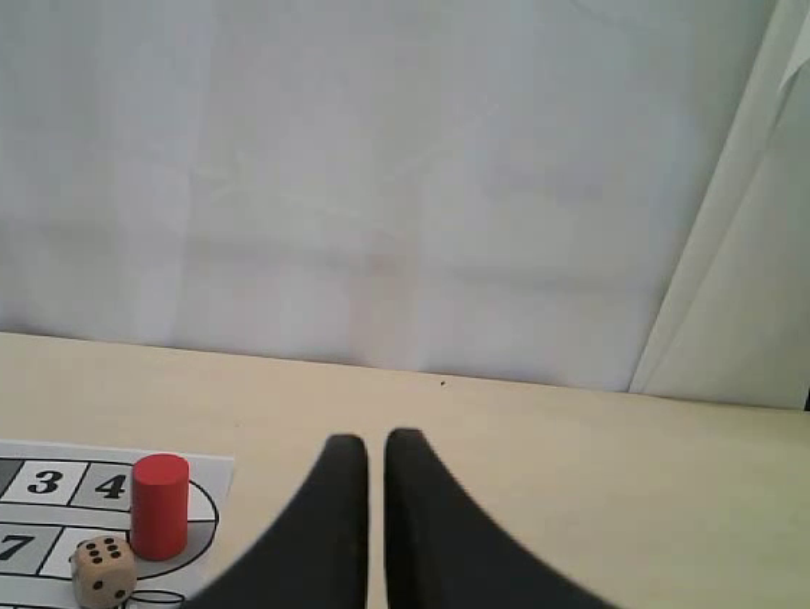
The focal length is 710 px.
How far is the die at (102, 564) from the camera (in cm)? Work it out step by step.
Real size ~ 3.8 cm
Edges: (99, 537), (108, 607)
Size in the image = sqrt((108 - 99)**2 + (607 - 537)**2) = 71 px
Distance = focal length * real size / size in the image = 710 * 3.8 / 71 = 38.0 cm
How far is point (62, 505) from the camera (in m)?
0.478
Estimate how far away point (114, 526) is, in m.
0.464
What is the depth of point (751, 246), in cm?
66.7
